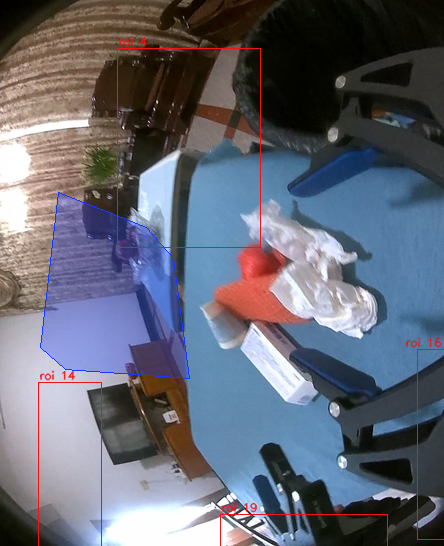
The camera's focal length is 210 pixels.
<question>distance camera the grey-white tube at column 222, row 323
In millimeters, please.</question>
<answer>285 mm</answer>
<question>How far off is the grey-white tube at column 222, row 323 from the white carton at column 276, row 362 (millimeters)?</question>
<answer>94 mm</answer>
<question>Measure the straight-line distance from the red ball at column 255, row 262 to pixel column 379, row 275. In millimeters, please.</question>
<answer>134 mm</answer>
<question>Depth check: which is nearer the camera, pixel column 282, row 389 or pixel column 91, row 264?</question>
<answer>Pixel column 282, row 389</answer>
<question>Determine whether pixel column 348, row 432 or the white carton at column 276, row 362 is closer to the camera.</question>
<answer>Pixel column 348, row 432</answer>
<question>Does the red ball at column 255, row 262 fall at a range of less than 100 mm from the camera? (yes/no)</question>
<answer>No</answer>
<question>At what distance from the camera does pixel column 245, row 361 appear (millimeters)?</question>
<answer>340 mm</answer>
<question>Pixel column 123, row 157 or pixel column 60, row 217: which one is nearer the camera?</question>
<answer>Pixel column 123, row 157</answer>
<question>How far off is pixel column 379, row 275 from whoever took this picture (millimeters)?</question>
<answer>151 mm</answer>
